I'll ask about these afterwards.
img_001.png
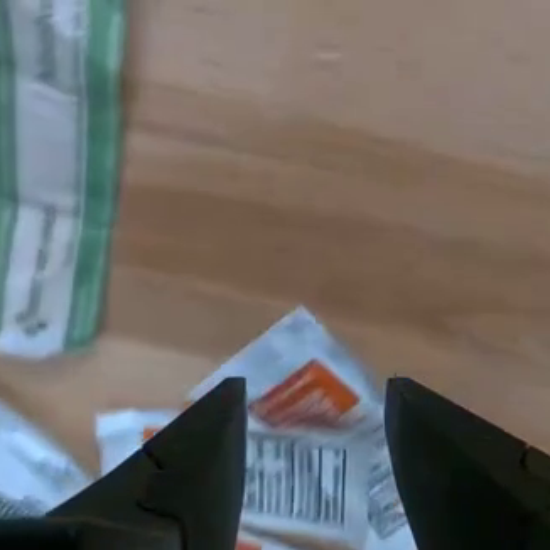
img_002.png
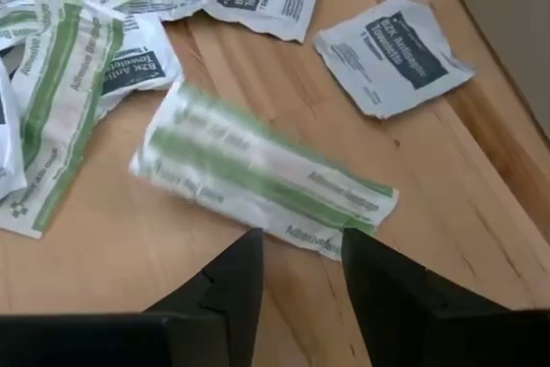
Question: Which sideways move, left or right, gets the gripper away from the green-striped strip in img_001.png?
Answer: right

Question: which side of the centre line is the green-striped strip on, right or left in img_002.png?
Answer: left

